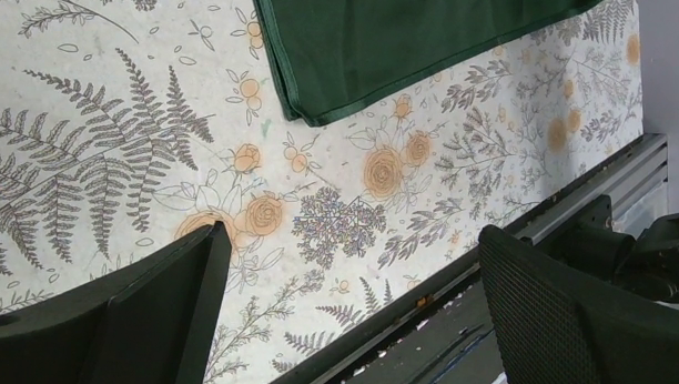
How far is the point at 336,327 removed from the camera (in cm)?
36.6

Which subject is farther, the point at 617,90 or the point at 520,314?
the point at 617,90

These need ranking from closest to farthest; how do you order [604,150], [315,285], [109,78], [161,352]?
[161,352], [109,78], [315,285], [604,150]

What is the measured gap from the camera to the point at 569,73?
0.524 metres

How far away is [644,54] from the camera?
2.262 ft

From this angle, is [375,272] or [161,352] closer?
[161,352]

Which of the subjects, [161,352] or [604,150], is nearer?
[161,352]

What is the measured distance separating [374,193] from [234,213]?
0.115 m

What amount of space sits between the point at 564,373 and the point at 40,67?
0.255m

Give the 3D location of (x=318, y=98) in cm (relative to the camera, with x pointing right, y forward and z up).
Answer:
(-1.4, 32.3, 6.4)

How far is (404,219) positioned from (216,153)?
171 mm

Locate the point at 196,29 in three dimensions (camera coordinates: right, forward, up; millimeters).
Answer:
(-82, 274, 94)

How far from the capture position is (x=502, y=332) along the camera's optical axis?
123 millimetres

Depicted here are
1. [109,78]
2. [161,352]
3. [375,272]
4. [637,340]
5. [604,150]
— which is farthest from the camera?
[604,150]

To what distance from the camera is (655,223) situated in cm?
48.4

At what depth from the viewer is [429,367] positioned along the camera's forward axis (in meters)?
0.438

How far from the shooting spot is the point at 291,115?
0.317 m

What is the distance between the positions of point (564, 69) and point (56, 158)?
493mm

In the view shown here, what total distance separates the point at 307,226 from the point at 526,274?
0.243 metres

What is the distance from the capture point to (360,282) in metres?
0.375

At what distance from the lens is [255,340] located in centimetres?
32.6

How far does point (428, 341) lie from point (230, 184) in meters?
0.241

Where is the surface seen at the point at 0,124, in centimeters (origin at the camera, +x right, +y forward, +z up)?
(-15.9, 22.7, 3.2)
